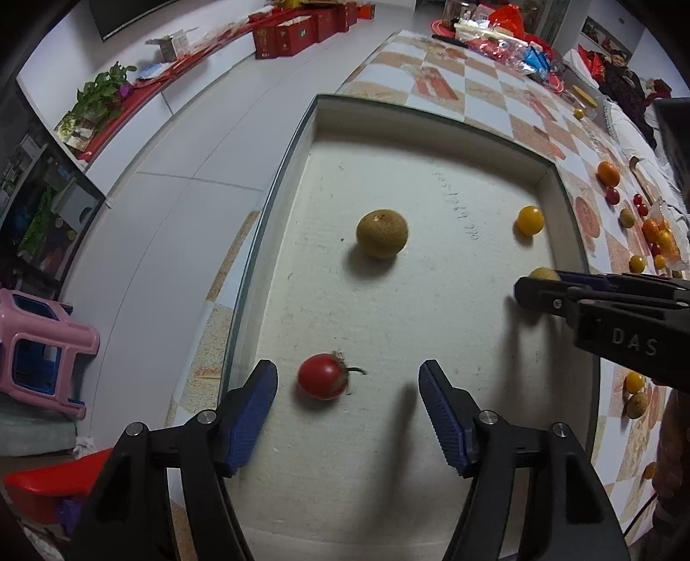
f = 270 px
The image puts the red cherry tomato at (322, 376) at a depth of 0.111 meters.
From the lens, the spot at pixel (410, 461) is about 0.117 meters away.
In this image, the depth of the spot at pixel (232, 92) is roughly 1.081 meters.
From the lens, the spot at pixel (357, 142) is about 0.180 meters away.
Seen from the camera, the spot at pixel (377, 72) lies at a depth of 0.231 meters.
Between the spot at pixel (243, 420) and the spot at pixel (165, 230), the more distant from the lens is the spot at pixel (165, 230).
